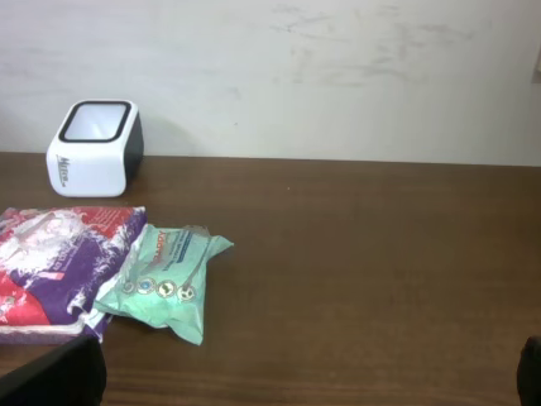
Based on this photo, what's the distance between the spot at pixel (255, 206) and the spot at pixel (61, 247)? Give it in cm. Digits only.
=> 22.9
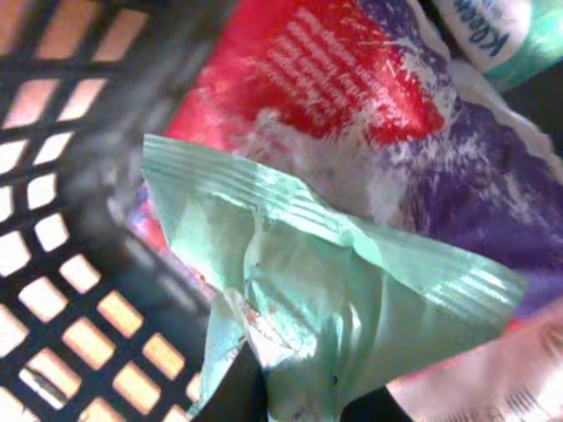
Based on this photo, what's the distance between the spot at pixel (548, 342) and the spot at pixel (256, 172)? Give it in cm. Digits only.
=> 10.9
